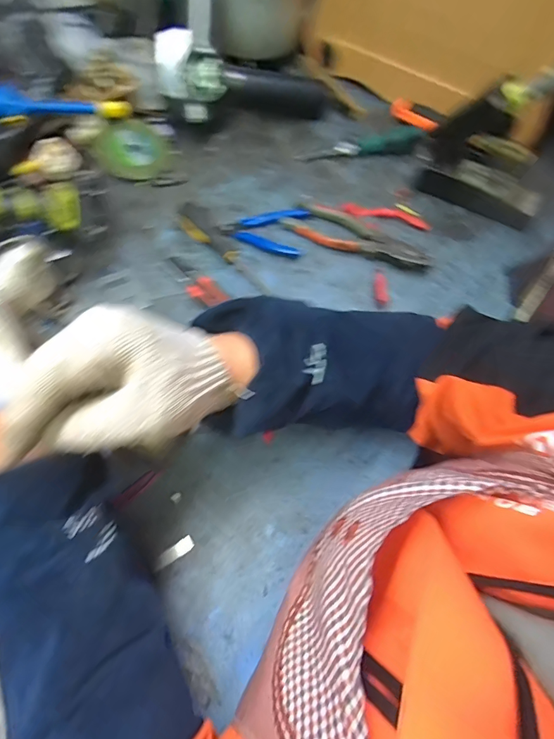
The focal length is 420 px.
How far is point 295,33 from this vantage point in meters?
0.707

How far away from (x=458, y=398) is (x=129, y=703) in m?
0.300

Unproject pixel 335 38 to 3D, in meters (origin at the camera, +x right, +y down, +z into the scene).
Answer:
(0.106, -0.603, 0.776)

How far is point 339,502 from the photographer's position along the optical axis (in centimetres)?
40.8

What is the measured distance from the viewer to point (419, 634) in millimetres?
174

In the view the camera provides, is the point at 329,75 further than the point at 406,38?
Yes

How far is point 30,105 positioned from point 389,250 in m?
0.498

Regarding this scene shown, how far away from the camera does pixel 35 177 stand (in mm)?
548

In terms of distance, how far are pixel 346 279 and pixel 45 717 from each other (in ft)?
1.591

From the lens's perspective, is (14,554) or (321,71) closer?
(14,554)

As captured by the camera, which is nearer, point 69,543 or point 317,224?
point 69,543

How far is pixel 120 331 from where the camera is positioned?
0.224 m

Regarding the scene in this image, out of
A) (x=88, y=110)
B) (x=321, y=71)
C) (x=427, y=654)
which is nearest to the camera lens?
(x=427, y=654)

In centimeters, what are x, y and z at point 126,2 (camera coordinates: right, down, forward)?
(-24.7, -59.9, 67.9)

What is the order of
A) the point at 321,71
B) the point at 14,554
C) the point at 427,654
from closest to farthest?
the point at 427,654 → the point at 14,554 → the point at 321,71

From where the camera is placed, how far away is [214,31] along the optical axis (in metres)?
0.601

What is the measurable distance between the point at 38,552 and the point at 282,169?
582 millimetres

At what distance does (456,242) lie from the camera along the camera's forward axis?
1.867 ft

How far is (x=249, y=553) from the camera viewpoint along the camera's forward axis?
39.2 centimetres

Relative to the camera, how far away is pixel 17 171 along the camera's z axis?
536 millimetres

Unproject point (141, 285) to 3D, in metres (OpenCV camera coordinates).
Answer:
(-0.169, -0.105, 0.517)

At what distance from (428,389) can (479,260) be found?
298mm

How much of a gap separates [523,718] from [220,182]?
2.003 ft
